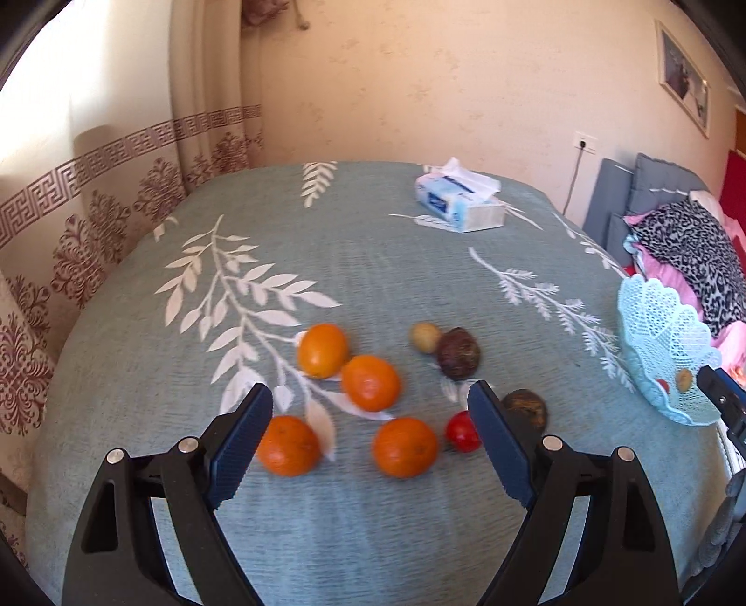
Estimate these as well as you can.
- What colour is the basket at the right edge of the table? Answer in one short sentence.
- The basket is light blue.
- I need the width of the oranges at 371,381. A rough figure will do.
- roughly 42 mm
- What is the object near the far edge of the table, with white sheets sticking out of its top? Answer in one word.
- Tissues
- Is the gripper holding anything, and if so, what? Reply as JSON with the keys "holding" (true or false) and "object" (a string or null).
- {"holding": false, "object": null}
